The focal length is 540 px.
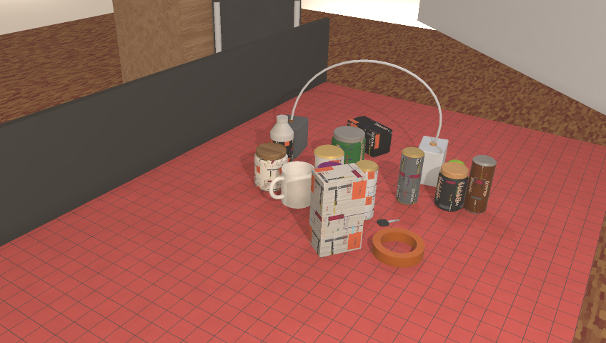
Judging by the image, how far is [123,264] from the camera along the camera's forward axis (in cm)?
106.6

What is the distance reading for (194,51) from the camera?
2.49 metres

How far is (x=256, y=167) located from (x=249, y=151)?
0.23 meters

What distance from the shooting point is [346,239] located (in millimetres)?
1111

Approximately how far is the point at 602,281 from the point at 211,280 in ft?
5.54

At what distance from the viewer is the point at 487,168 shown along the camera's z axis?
1.22 m

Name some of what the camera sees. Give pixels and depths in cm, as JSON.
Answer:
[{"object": "mug", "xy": [294, 185], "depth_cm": 124.3}, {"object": "jar", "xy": [451, 186], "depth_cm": 124.5}, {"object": "can", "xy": [409, 175], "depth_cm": 126.1}]

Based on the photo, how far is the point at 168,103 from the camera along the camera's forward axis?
140.4 centimetres

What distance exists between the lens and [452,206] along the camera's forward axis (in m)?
1.27

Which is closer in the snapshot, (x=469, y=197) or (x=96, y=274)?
(x=96, y=274)

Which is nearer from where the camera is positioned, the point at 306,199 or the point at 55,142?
the point at 55,142

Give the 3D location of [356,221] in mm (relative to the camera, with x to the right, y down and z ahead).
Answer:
(109, 103, 1098)

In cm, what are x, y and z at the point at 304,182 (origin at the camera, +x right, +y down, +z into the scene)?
(0.2, 2.6, 124.2)

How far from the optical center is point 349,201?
1068 millimetres

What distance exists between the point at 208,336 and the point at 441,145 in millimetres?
785

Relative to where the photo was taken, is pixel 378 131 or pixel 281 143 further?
pixel 378 131

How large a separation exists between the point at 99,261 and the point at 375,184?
0.60 m

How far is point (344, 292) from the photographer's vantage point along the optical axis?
101.4 cm
